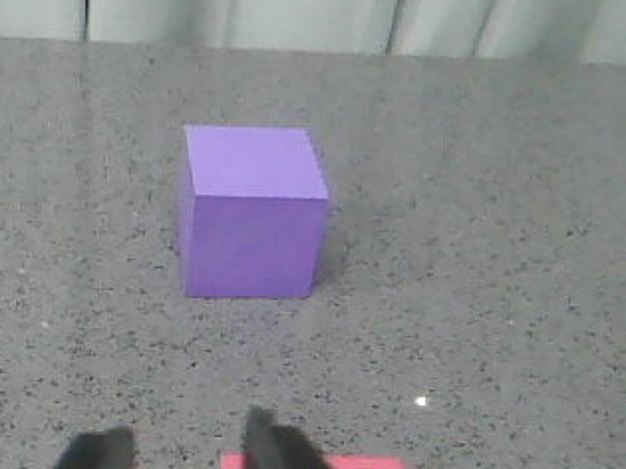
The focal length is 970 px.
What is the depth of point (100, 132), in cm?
57.3
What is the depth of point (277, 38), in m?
0.68
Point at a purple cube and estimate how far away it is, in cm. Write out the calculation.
Location: (251, 189)
Opposite edges: (253, 128), (253, 297)
Span in the image = 297 − 128 = 169 px
True span ≈ 8.1 cm
Depth = focal length × true span / span in the image = 970 × 8.1 / 169 = 46.5 cm
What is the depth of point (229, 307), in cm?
45.8
